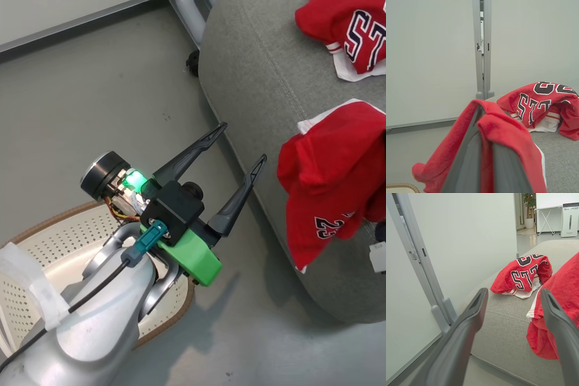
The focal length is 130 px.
depth of the grey post at (416, 260):
607 millimeters.
distance camera to the white appliance at (570, 220):
2656 millimeters.
sensor-to-spot at (506, 221) distance:
1105 millimeters.
nearer the camera, the spot at (503, 253) or the spot at (499, 362):
The spot at (499, 362).
the spot at (539, 261) depth:
351 millimeters.
the spot at (434, 205) → the grey post at (416, 260) length:
260 millimeters.
